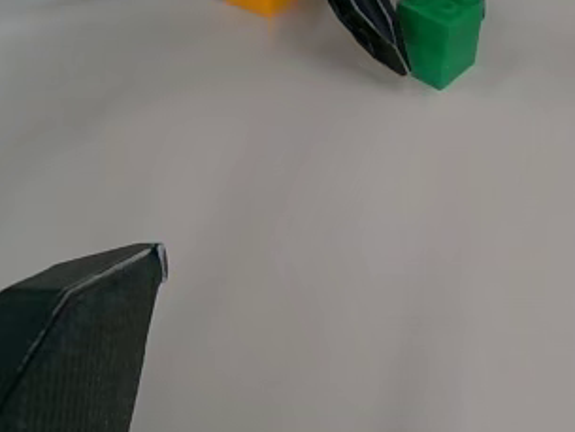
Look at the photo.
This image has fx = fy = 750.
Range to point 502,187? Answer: Looks like 30.8 cm.
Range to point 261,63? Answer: Looks like 37.5 cm.
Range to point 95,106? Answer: Looks like 35.8 cm.
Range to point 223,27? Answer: Looks like 39.6 cm.
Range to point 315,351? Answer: Looks like 25.6 cm.
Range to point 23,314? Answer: Looks like 7.4 cm.
